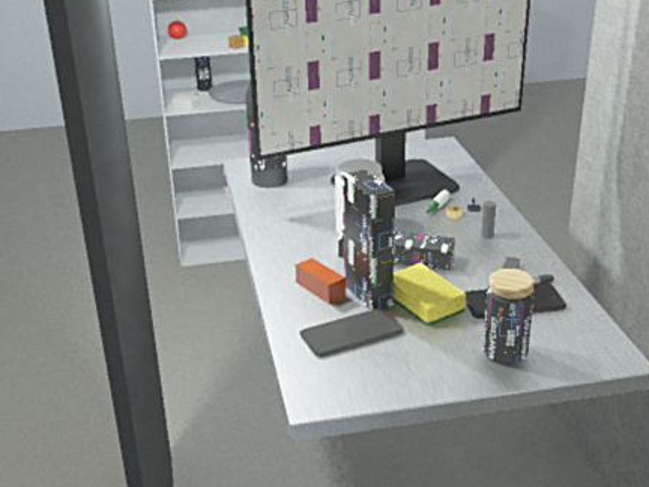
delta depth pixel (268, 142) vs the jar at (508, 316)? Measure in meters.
0.41 m

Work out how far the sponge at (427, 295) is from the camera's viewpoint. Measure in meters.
1.37 m

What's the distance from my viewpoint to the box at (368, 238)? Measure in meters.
1.34 m

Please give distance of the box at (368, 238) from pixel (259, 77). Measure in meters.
0.41 m

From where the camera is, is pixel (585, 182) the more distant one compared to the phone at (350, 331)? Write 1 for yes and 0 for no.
1

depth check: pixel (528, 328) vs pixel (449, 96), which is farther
pixel (449, 96)

